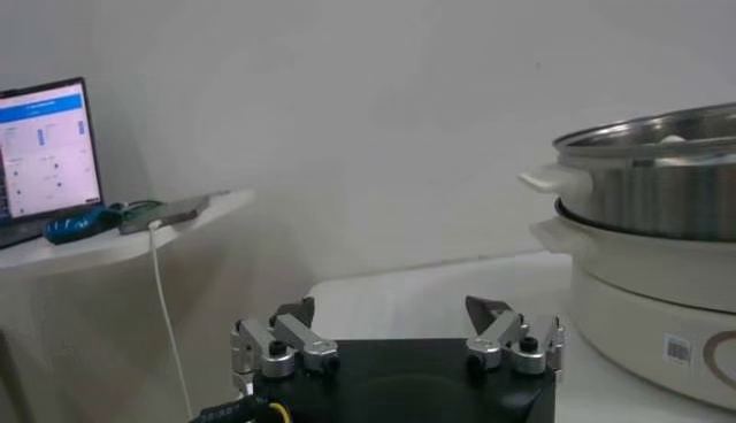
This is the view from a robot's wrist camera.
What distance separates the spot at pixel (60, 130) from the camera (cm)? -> 65.9 cm
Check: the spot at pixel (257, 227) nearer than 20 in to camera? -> no
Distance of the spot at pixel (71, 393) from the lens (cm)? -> 94.1 cm
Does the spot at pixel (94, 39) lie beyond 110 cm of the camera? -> no
